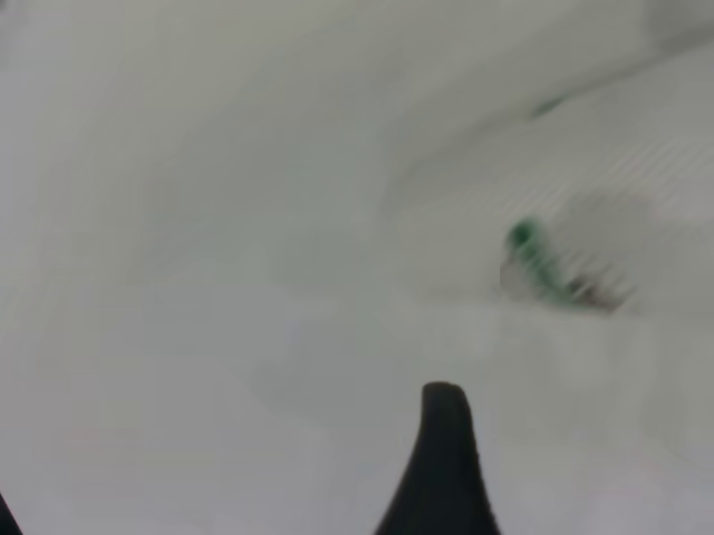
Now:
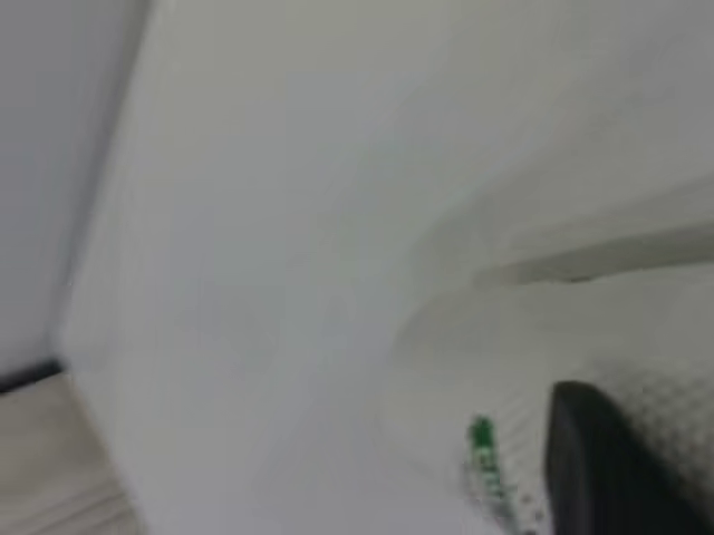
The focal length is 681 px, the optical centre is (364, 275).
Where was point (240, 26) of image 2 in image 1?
out of view
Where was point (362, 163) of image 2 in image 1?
[317, 46]
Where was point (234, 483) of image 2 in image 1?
[116, 353]
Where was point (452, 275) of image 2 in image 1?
[389, 145]
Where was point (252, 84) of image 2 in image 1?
out of view
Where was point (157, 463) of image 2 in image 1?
[9, 346]
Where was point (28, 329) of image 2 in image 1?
out of view
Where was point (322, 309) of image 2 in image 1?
[253, 177]
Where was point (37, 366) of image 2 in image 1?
out of view
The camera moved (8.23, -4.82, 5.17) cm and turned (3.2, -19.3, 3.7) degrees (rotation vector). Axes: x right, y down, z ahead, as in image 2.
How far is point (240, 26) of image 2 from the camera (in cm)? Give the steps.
Same point in image 1: out of view, so can't triangulate
Depth ≈ 30.2 cm
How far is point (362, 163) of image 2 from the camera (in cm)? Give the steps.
Same point in image 1: (317, 46)
Lens distortion: small
Corrected for the turn = (317, 46) rotated by (-3.2, 19.3, -3.7) degrees = (536, 78)
Shift in x = 536 - 362 = 174 px
Pixels from centre = 536 - 364 = 172 px
Depth = (focal length · move right - pixels from centre · move ahead) / shift = (681 · 8.23 - 172 · 5.17) / 174 = (5604.63 - 889.24) / 174 = 4715.39 / 174 = 27.1 cm
